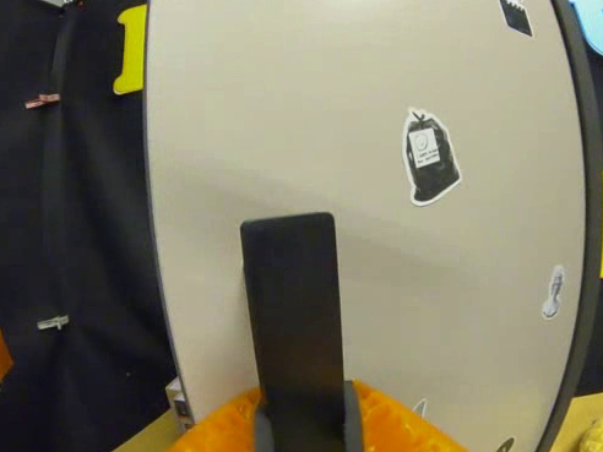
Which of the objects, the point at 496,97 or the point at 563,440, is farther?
the point at 563,440

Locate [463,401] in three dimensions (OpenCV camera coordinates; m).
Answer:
(0.077, 0.096, 0.160)

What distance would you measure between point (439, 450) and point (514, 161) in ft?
0.44

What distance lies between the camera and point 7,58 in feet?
2.44

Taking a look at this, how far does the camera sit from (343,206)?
0.13 metres

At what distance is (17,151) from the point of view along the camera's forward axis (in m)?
0.81

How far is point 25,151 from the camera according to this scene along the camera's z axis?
813mm

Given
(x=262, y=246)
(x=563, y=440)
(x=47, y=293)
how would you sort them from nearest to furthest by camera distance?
(x=262, y=246) < (x=563, y=440) < (x=47, y=293)

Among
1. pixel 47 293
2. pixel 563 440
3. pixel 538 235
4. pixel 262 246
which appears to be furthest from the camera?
pixel 47 293

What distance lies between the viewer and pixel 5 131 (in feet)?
2.59

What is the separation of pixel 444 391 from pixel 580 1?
0.83 meters

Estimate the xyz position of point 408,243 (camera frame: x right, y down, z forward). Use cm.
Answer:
(4.0, 0.8, 14.3)

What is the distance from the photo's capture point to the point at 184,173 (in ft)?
0.37

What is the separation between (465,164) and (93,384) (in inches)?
44.25

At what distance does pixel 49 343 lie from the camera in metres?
0.88

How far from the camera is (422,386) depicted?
5.95 inches

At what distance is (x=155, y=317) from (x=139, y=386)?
10.06 inches

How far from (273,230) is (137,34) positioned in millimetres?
971

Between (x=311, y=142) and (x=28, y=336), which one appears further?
(x=28, y=336)

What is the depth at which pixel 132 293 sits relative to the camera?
33.86 inches

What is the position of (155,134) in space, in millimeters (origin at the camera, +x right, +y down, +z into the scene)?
(-44, -31, 108)

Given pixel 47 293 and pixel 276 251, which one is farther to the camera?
pixel 47 293

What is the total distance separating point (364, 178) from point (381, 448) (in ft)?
0.33
